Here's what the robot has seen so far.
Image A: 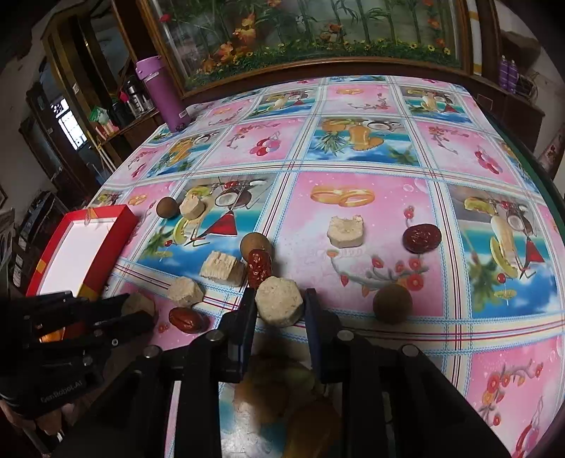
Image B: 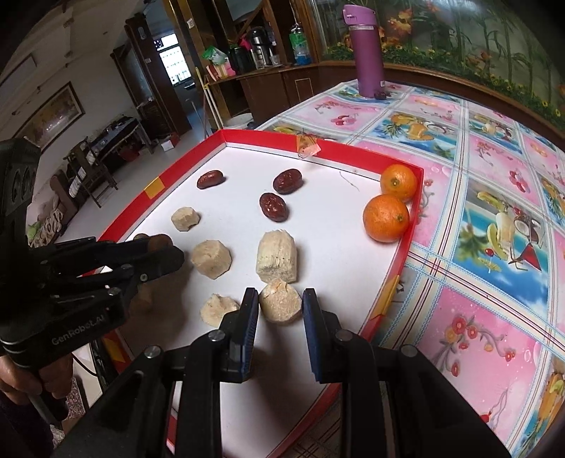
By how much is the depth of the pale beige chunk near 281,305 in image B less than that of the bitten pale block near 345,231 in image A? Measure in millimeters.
21
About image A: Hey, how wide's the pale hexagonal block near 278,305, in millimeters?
25
